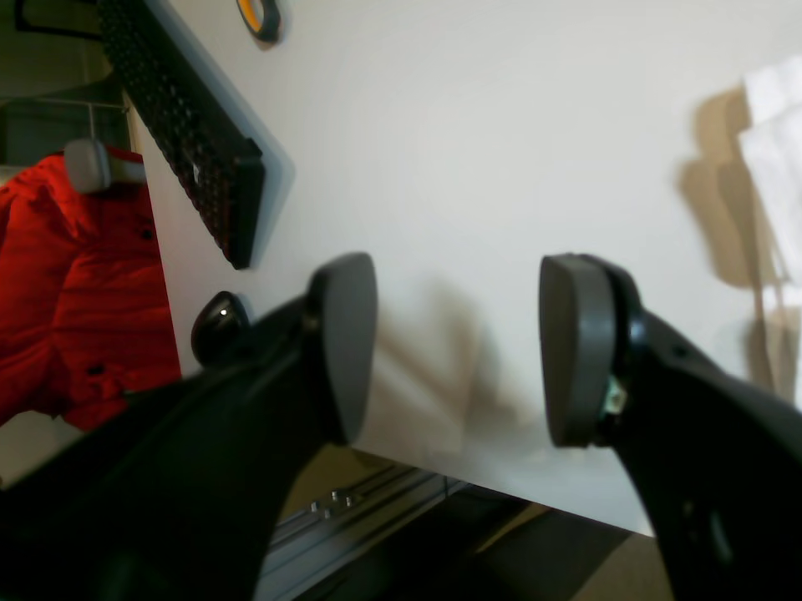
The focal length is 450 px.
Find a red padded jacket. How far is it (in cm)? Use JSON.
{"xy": [50, 284], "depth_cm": 90.8}
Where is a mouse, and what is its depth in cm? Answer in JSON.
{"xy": [218, 316], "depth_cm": 47.4}
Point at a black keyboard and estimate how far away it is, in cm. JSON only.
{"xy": [183, 125], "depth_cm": 42.5}
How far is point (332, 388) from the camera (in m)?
0.091
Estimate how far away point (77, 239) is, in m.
0.911
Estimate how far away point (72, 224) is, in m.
0.897
